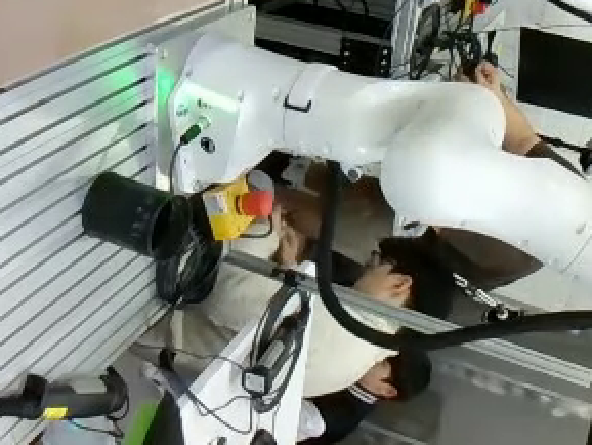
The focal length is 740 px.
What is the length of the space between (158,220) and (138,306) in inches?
7.44

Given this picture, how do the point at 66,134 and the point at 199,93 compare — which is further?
the point at 199,93

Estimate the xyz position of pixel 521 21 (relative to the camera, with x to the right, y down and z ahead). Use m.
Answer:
(0.874, -0.787, 2.741)

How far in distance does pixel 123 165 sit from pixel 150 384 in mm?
345

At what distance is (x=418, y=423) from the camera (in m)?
3.69

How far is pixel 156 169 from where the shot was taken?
3.078 feet

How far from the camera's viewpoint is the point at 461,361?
13.065 ft

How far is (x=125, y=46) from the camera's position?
812mm

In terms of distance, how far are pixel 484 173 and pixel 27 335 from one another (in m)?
0.53

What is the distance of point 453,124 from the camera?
0.77 metres

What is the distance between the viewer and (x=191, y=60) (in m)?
0.91

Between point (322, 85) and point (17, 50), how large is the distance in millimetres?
468

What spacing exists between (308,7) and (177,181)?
4.589 feet

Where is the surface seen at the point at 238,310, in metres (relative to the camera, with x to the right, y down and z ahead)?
(-0.092, 0.140, 1.180)

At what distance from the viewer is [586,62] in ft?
9.23

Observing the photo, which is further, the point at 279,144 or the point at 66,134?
the point at 279,144

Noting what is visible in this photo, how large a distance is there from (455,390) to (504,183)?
3.29m

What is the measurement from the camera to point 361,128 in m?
0.85

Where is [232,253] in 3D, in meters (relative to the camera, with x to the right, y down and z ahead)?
(-0.103, 0.050, 1.196)

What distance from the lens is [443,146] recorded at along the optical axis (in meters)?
0.76
